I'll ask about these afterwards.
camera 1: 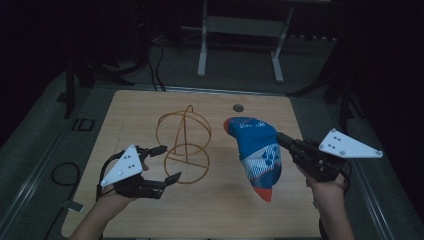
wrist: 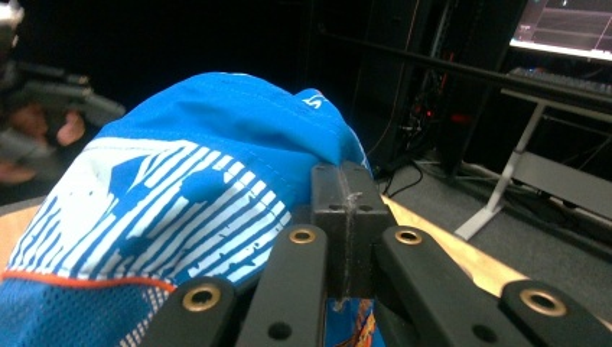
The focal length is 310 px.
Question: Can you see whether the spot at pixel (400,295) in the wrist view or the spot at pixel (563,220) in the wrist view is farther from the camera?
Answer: the spot at pixel (563,220) in the wrist view

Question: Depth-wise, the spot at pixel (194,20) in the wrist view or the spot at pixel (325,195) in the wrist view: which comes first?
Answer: the spot at pixel (325,195) in the wrist view

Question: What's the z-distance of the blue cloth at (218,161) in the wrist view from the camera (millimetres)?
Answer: roughly 101 millimeters

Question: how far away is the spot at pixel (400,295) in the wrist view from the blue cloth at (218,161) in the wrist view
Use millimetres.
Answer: roughly 67 millimeters

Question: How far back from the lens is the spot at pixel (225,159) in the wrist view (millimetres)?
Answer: roughly 98 millimeters

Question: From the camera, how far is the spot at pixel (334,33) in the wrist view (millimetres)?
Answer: roughly 1468 millimeters

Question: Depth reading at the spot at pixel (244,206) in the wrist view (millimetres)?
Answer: roughly 95 millimeters

